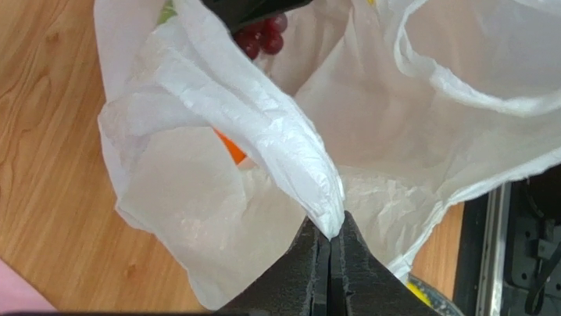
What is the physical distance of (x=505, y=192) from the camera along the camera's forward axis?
1.536 feet

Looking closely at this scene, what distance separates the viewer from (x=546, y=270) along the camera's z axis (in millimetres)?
448

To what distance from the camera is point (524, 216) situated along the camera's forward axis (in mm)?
461

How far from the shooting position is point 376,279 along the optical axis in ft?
0.30

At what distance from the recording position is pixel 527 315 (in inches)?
17.31

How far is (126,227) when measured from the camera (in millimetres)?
374

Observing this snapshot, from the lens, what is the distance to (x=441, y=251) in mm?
437

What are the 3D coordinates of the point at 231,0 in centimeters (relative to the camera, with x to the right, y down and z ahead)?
(-2.3, -7.6, 24.7)

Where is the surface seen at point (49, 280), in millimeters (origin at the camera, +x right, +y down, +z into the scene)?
(-152, 81, 352)

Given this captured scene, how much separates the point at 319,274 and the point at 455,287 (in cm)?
38.4

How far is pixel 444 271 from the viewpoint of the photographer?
43.2cm

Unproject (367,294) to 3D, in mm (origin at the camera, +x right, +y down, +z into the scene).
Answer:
(15, 23, 83)

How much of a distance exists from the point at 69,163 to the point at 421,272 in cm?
29.0

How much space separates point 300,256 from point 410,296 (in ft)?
0.09

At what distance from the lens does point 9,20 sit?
0.39 m
